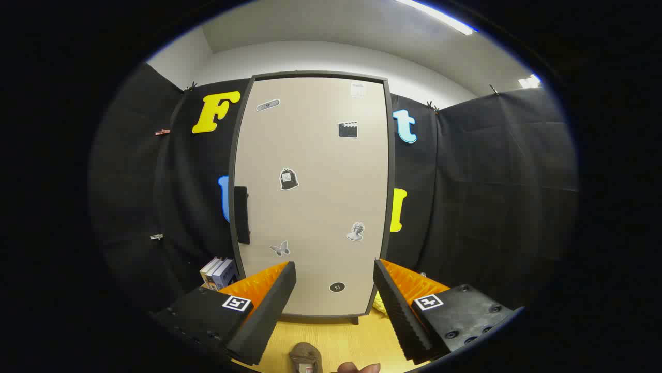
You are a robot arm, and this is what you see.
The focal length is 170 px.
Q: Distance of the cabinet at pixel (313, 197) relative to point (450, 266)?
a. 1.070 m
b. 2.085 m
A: a
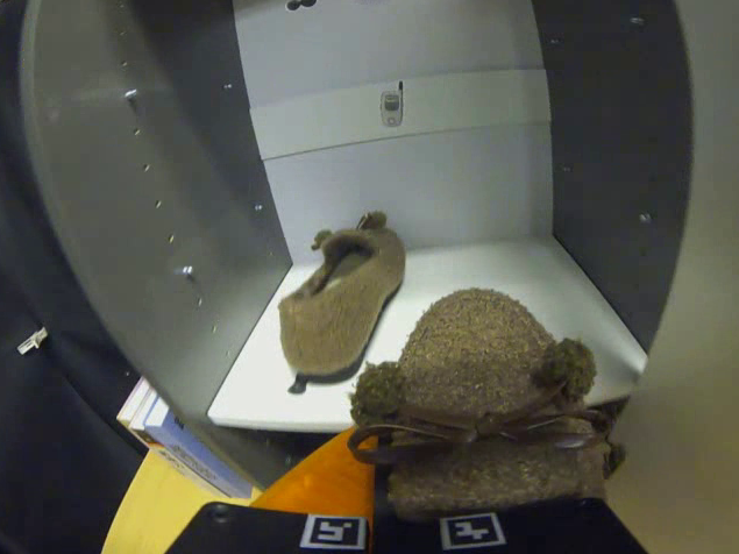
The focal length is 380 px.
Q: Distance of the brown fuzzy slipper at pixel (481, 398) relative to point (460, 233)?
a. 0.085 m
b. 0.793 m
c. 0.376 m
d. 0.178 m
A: c
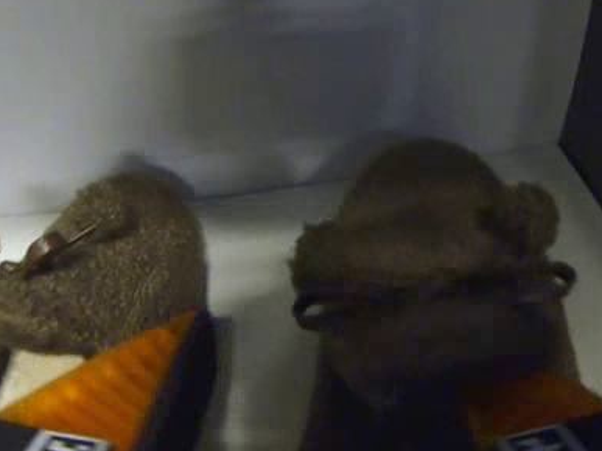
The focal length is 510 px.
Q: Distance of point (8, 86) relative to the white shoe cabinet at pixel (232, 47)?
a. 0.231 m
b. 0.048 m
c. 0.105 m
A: c
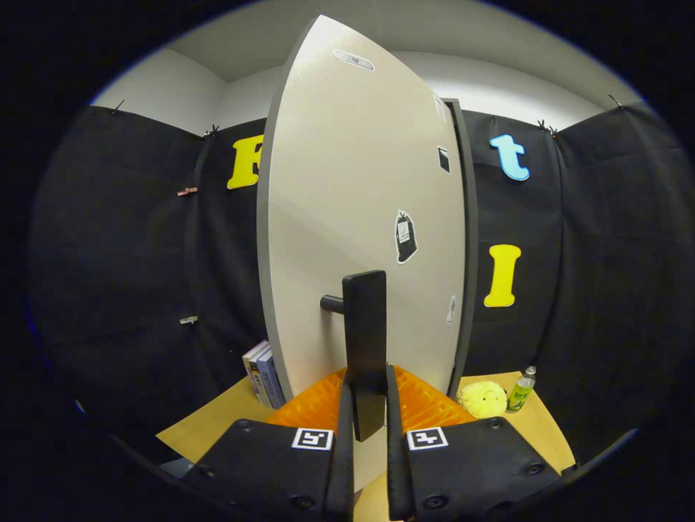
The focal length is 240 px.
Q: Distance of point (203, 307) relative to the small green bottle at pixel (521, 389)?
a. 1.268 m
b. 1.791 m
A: a
